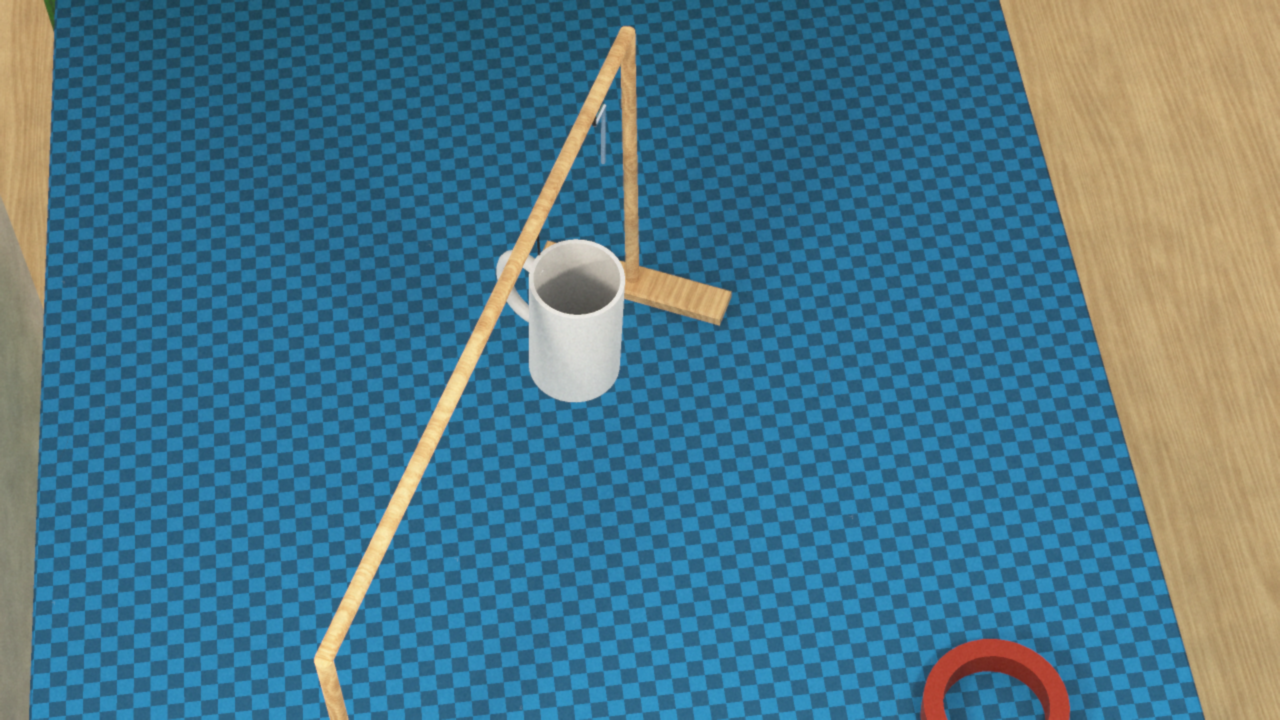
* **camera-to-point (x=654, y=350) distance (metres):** 1.8
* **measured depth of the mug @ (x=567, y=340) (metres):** 1.6
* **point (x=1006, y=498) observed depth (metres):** 1.8
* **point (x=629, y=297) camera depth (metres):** 1.9
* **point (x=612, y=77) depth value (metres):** 1.6
